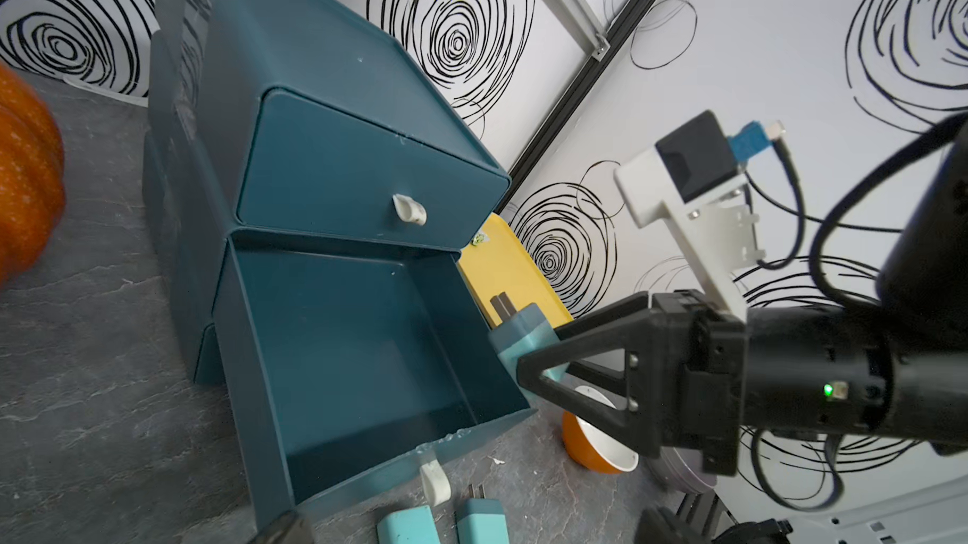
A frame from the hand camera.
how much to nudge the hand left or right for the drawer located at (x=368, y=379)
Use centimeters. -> 8.0 cm to the left
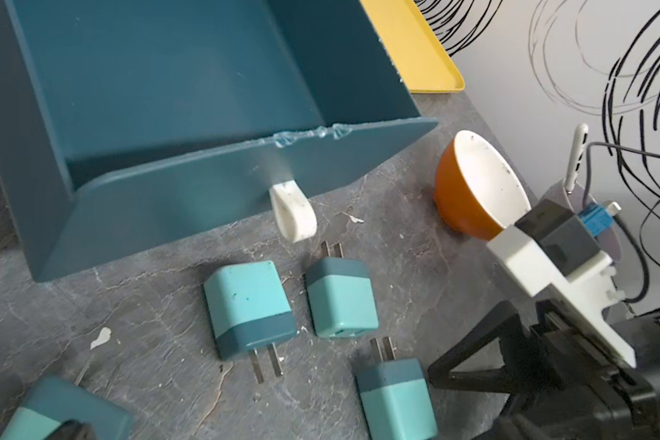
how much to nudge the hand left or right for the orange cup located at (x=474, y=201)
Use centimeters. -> 17.1 cm to the right
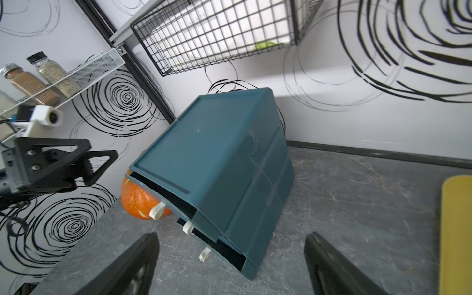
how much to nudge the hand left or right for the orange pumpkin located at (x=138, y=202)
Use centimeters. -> 23.5 cm to the left
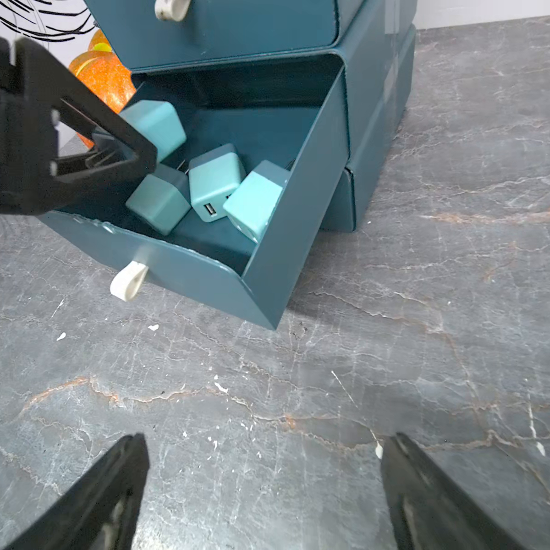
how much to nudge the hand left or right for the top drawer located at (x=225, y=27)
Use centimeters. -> 2.6 cm to the left
